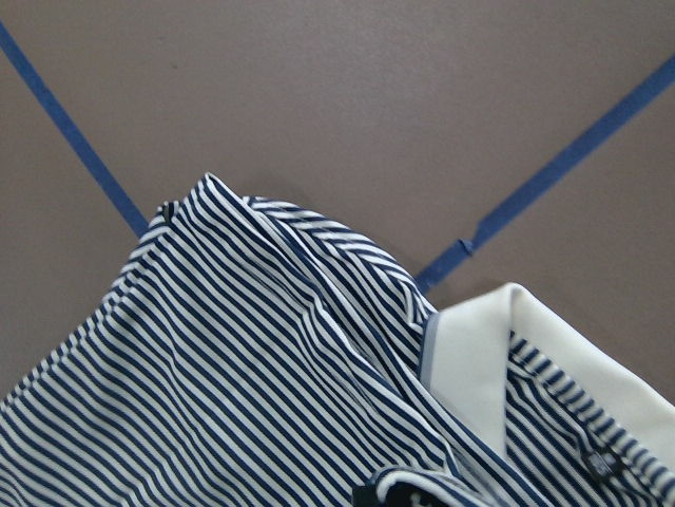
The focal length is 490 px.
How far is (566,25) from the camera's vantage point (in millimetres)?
245

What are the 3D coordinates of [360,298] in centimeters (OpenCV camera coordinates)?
(1.1, 2.3, 24.1)

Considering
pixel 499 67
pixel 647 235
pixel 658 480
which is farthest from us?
pixel 499 67

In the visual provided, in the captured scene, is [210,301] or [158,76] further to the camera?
[158,76]

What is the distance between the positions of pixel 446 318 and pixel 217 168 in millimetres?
148

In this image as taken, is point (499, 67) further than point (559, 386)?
Yes

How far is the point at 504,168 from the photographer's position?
0.795 feet

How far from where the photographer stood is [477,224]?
24.2cm

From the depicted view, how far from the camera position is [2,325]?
0.290 meters

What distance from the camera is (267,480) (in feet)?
0.787

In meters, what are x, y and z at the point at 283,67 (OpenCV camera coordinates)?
(-0.031, -0.103, 0.272)

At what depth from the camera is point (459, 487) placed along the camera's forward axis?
0.693 feet

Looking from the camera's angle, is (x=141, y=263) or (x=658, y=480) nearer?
(x=658, y=480)

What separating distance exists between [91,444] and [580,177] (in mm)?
288

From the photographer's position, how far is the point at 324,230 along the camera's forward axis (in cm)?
25.2

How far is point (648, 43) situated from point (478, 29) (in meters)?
0.081

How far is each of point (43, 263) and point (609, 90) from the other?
0.323 metres

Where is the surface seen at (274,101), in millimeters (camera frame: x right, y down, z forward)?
(-36, -83, 270)

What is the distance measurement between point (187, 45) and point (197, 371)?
18.6 cm

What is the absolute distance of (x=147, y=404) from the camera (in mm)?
261

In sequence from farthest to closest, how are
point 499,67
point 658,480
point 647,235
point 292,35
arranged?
point 292,35
point 499,67
point 647,235
point 658,480

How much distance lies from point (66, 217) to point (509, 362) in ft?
0.850

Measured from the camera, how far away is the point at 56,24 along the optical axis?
1.000 ft
